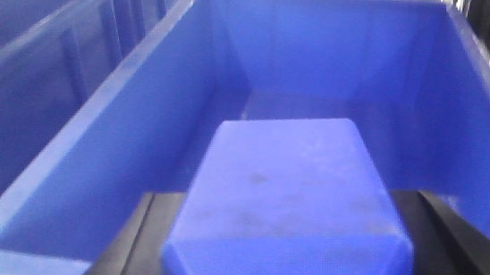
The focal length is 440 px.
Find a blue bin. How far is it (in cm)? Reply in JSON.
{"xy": [396, 66], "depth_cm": 65.1}
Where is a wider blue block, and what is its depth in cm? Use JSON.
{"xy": [289, 238], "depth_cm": 6.9}
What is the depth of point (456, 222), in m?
0.091
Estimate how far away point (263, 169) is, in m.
0.088
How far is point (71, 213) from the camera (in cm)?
33.1
